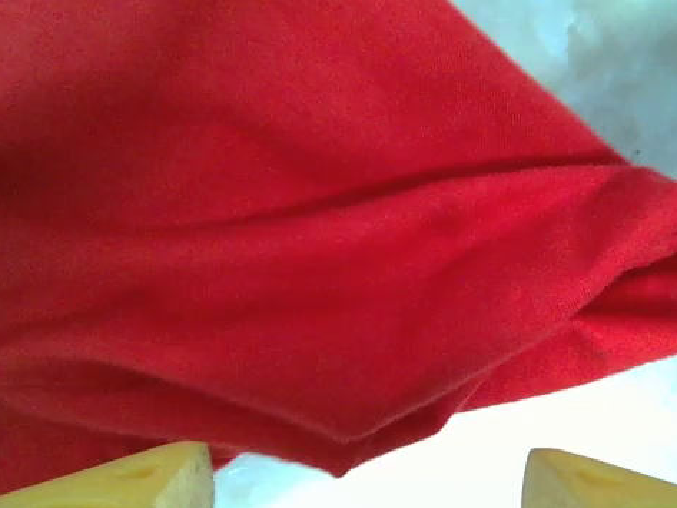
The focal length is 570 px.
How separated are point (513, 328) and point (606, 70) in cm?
11.8

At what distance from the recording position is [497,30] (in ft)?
0.622

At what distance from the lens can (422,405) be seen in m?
0.125

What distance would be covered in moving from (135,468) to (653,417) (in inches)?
6.38

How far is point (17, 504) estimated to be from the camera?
0.235ft

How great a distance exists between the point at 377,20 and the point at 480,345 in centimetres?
7.7

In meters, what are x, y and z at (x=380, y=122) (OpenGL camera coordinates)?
(0.010, 0.031, -0.134)

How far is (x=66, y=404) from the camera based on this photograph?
13.8 centimetres

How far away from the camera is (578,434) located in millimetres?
174

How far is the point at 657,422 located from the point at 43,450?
18.3 centimetres

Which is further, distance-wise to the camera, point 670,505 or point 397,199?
point 397,199

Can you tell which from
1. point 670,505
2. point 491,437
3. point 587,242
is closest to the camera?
point 670,505

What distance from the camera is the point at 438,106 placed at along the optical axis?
0.439 feet

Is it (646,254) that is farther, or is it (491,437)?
(491,437)

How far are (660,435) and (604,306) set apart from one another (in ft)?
0.247

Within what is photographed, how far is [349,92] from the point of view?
0.434 ft

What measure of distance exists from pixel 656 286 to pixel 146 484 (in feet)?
0.387

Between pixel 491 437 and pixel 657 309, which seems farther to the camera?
pixel 491 437

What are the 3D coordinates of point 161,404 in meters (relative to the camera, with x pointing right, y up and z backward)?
(-0.042, -0.036, -0.136)

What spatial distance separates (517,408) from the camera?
175 mm

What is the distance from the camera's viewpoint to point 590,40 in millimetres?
190

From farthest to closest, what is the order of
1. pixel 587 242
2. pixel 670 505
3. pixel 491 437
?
pixel 491 437, pixel 587 242, pixel 670 505

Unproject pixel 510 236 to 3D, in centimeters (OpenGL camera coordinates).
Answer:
(4.0, 0.4, -12.9)
